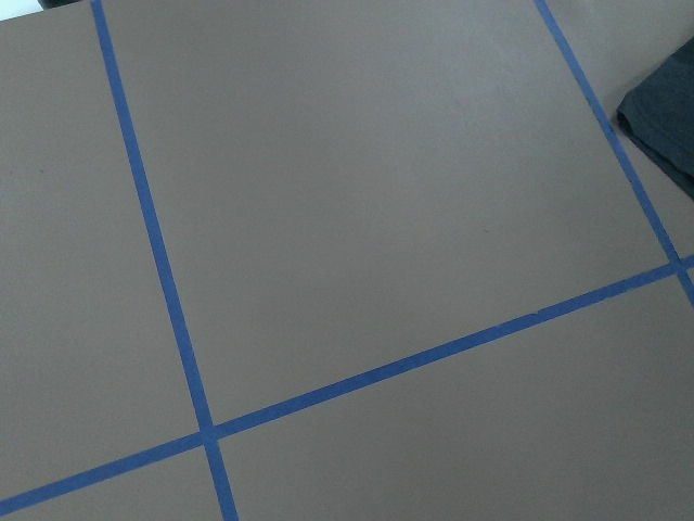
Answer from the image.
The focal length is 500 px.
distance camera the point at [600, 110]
~45.9 centimeters
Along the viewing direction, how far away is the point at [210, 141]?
~42.9 centimeters
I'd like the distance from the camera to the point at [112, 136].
~42.5 centimeters
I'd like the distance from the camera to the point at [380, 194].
~42.6 centimeters
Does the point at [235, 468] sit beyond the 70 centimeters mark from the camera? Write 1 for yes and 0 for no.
0
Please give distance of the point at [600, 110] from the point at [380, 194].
~22.1 centimeters
